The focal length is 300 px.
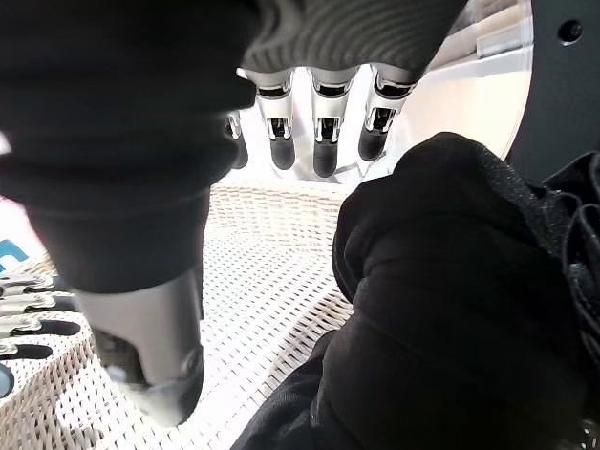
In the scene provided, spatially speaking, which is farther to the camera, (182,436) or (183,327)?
(182,436)

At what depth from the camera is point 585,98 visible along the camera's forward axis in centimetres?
18.2

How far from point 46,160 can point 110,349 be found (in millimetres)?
48

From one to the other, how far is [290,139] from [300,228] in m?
0.15

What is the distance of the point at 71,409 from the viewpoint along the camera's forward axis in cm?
22.9

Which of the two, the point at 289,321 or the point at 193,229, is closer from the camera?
the point at 193,229

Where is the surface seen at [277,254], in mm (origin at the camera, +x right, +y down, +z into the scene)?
(-24, 32, 324)

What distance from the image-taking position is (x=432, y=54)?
92 mm

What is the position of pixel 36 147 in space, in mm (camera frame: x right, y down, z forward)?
(-42, -12, 47)

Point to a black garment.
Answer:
(455, 310)

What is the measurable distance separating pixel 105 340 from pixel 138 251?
2.9 cm

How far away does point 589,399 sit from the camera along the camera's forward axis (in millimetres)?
88

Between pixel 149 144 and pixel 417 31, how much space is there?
71 mm

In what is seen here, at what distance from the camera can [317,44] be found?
78 mm

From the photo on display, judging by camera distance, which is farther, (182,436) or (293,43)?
(182,436)

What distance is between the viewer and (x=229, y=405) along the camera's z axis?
0.665ft

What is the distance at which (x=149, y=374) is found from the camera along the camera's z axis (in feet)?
0.25

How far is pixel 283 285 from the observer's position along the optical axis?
0.28 m
